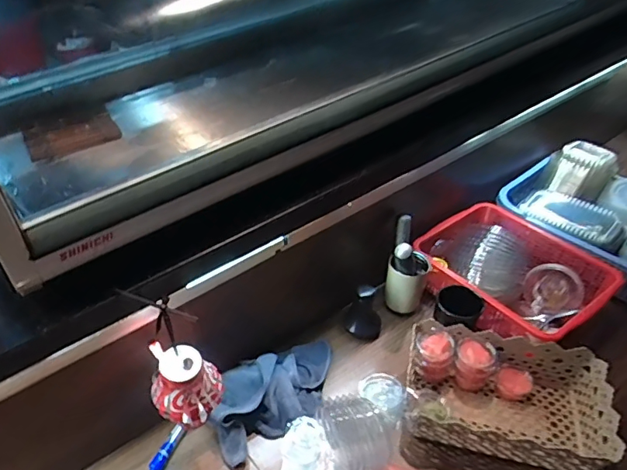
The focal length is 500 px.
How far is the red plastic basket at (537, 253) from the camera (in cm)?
97.9
